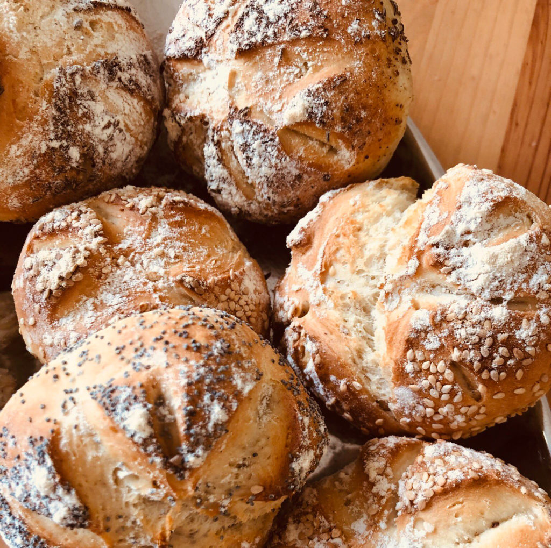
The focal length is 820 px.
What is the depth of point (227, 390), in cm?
25.4
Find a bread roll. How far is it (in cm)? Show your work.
Location: (130, 265)
Edge pixels: (13, 283), (247, 252)
Size in the image = sqrt((247 - 13)^2 + (283 - 252)^2) = 236 px
True size: about 8.5 cm
Depth = focal length * true size / size in the image = 820 * 8.5 / 236 = 29.5 cm
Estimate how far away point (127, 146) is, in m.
0.315
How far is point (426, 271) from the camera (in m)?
0.282
